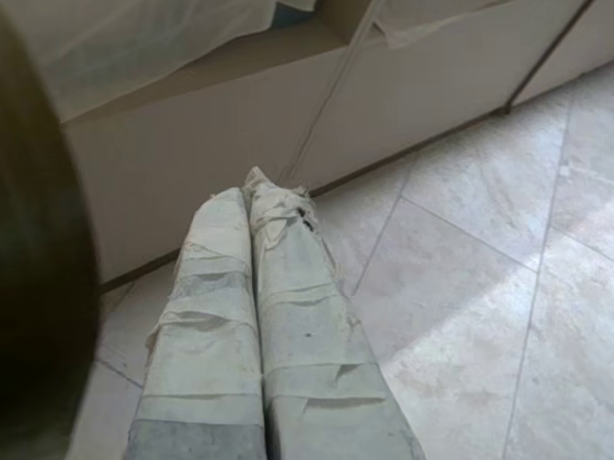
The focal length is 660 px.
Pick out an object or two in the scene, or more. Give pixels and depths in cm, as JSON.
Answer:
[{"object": "floor tiles", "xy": [611, 330], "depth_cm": 144.2}]

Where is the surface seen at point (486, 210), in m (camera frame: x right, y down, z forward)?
(0.391, -0.043, 1.561)

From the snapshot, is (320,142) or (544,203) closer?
(320,142)

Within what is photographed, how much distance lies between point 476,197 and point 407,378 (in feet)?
1.87

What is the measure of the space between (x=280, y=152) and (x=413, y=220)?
0.46 meters

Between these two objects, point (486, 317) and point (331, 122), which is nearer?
point (331, 122)

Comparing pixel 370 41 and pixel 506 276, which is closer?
pixel 370 41

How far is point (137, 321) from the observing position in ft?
3.48

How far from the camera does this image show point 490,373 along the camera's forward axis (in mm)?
1242

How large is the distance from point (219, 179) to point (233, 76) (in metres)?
0.23

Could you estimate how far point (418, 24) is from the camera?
1.07 metres

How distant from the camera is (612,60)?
7.774 ft

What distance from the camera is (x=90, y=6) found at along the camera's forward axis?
0.65m

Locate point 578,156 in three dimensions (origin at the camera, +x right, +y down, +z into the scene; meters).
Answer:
(0.701, -0.193, 1.874)

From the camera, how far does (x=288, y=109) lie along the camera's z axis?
997mm

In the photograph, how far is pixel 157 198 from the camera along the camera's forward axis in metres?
0.94

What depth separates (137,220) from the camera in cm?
94.5

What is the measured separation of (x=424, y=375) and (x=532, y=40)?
0.81m
